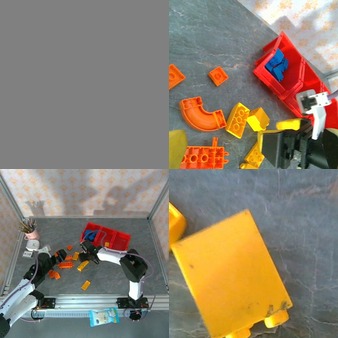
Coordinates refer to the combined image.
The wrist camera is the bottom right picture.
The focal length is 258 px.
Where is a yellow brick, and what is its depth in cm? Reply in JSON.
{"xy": [233, 274], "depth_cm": 9.2}
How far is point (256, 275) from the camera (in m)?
0.092
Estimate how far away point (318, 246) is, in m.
0.121
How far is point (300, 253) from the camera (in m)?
0.122
